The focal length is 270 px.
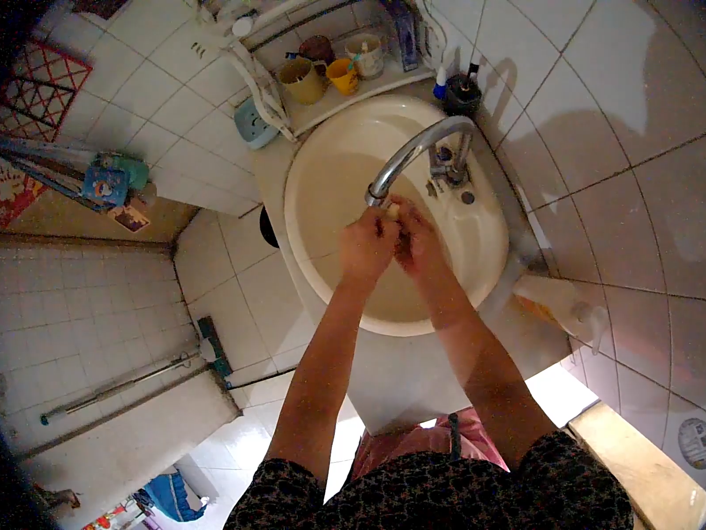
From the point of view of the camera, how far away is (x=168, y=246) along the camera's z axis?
1.492 m

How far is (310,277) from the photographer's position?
609 mm

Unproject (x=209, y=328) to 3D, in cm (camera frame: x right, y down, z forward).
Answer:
(-88.0, 38.2, 145.6)

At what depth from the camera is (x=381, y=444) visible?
0.552 m

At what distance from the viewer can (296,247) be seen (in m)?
0.612

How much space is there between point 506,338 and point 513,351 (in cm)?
4.2

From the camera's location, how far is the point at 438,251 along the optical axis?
14.67 inches

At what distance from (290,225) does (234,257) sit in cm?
98.9

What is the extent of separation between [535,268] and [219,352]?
1.591m

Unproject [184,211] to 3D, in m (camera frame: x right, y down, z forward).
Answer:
(-1.073, -0.328, 1.454)

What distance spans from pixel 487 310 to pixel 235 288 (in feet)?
4.369

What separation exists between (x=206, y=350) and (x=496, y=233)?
158.6 centimetres

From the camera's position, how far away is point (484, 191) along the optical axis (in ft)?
1.606

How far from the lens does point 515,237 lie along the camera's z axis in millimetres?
500

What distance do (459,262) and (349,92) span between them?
0.460 meters

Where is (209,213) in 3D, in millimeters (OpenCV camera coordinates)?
(-893, -311, 1491)

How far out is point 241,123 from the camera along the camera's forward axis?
0.607 meters

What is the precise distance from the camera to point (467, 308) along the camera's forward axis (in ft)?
1.177
